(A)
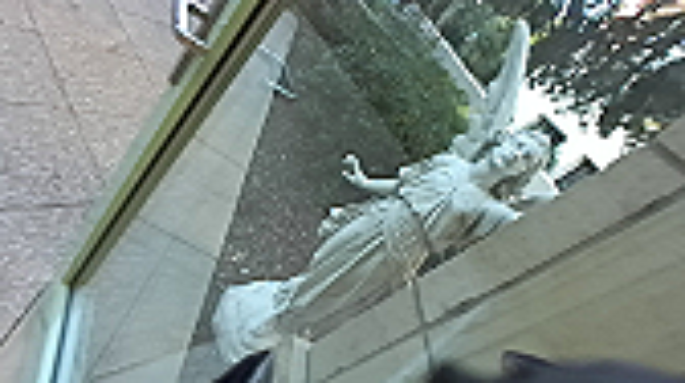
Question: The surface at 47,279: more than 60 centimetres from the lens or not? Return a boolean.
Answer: true

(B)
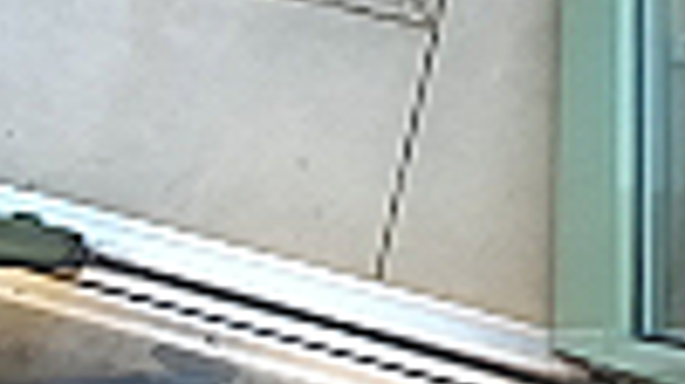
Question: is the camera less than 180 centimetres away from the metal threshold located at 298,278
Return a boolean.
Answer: true

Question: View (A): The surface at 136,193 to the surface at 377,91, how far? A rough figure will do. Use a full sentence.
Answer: Measured point to point, the surface at 136,193 and the surface at 377,91 are 69 centimetres apart.

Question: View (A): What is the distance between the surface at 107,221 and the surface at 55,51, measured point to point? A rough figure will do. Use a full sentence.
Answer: The distance of the surface at 107,221 from the surface at 55,51 is about 133 centimetres.

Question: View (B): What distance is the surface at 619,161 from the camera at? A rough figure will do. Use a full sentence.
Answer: From where the picture was taken, the surface at 619,161 is about 81 centimetres away.

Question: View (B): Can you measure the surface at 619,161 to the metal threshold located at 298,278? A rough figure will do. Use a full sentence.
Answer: As the crow flies, the surface at 619,161 to the metal threshold located at 298,278 is 60 centimetres.

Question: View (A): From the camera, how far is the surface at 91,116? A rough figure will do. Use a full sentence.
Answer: The distance from the camera to the surface at 91,116 is 160 centimetres.

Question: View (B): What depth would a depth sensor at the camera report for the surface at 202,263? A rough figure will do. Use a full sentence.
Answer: The surface at 202,263 lies at roughly 117 centimetres from the camera.

